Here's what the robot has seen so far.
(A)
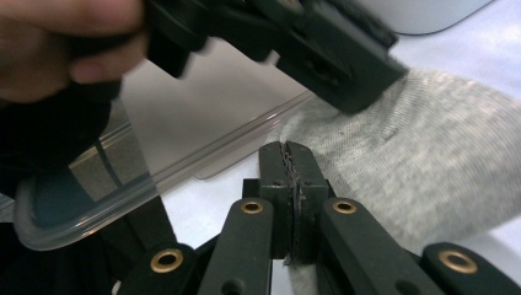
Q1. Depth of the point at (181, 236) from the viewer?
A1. 4.8 inches

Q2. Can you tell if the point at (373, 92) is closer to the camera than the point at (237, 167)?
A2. yes

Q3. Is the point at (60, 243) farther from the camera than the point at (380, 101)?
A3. yes

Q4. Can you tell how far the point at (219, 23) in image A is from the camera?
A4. 2.8 inches

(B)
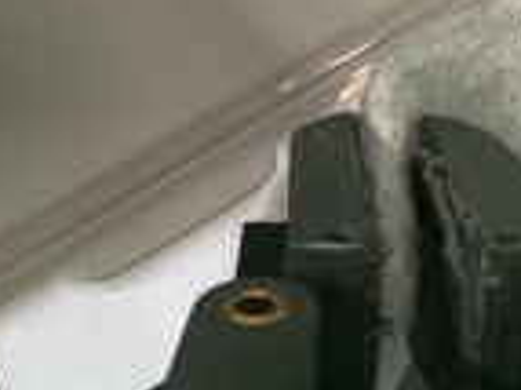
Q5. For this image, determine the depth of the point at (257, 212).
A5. 5.8 inches

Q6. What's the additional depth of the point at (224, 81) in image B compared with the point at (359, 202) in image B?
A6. 3.1 inches

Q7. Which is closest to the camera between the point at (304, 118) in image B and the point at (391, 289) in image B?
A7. the point at (391, 289) in image B

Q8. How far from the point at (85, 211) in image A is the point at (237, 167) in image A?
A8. 3.2 inches

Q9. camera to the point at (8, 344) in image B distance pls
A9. 5.8 inches

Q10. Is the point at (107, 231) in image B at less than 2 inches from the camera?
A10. no

